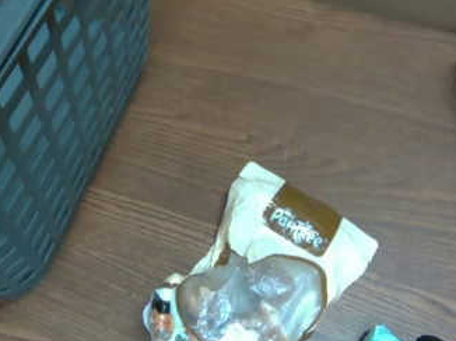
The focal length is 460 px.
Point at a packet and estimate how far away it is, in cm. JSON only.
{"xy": [231, 315], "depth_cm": 38.6}
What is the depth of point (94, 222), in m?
0.472
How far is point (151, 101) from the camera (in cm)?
54.9
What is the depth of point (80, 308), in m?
0.430
